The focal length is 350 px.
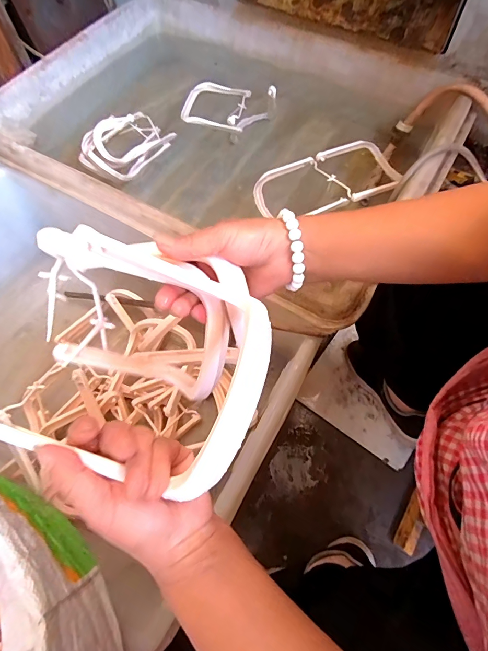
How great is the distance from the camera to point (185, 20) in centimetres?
117.6

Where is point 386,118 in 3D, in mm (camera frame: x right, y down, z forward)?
(428, -623, 1067)

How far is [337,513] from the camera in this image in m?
0.716

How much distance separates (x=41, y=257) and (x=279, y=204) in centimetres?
64.6

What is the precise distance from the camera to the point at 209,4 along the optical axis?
3.685ft

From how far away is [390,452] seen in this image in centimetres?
73.5

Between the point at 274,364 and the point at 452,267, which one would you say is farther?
the point at 274,364

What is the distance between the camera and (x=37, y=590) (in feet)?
1.085

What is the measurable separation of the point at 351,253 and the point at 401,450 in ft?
1.874

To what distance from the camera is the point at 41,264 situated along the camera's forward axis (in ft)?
3.123

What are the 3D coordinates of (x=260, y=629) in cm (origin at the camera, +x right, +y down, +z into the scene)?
(1.0, 19.1, 22.2)

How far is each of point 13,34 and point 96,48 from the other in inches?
9.62

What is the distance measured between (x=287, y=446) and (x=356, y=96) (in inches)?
40.31

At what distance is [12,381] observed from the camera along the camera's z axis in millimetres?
808

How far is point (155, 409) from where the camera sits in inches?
28.23

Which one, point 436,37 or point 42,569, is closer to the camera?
point 42,569

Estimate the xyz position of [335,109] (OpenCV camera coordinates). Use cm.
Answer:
(28.2, -66.6, 109.2)

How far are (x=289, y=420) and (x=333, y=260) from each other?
0.535 metres

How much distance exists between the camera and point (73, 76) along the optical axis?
1.040 meters

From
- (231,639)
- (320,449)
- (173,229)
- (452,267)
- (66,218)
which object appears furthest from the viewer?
(66,218)

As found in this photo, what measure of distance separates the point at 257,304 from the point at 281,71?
3.641 feet

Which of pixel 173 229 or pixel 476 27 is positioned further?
pixel 476 27

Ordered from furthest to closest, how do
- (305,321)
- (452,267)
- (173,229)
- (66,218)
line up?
(66,218)
(173,229)
(305,321)
(452,267)
